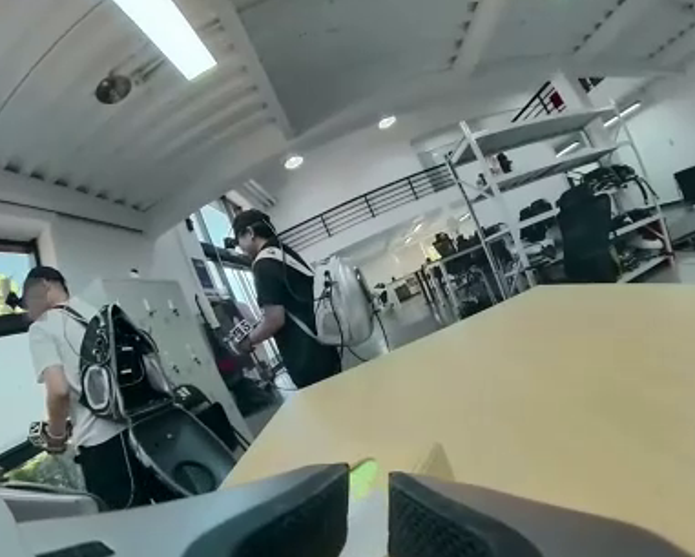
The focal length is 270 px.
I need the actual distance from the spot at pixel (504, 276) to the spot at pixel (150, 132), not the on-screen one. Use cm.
About 335.2 cm apart.
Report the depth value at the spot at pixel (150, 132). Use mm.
1951 mm.
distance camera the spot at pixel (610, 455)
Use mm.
153 mm or so.
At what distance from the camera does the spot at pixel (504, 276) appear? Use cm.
About 248.0 cm.
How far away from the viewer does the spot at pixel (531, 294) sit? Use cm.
The depth is 81.6 cm.
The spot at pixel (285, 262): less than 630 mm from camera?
Nope.
